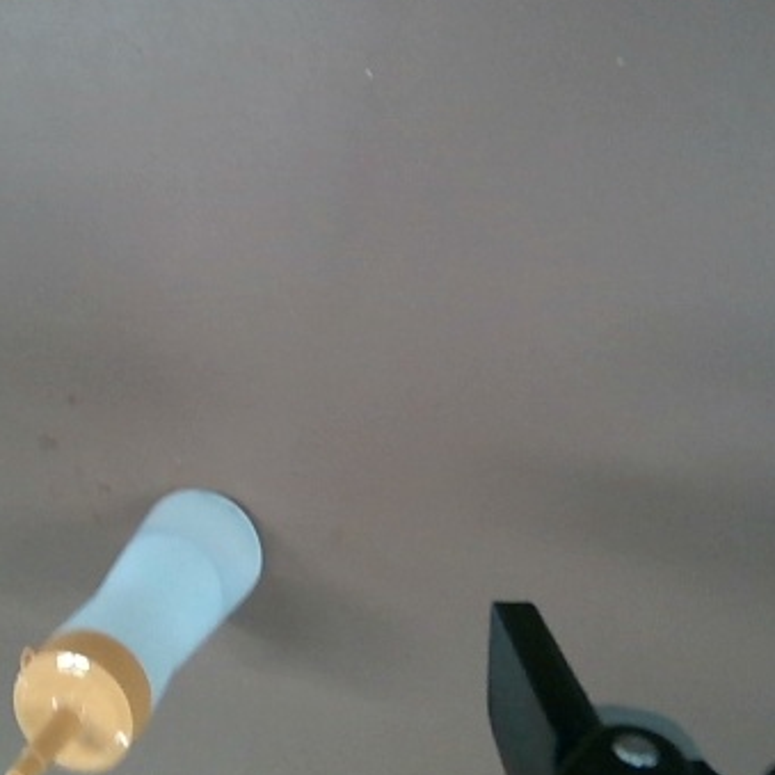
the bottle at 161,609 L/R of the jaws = left
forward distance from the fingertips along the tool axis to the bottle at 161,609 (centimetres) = 22.3
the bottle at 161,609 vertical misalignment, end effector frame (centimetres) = down: 10.6
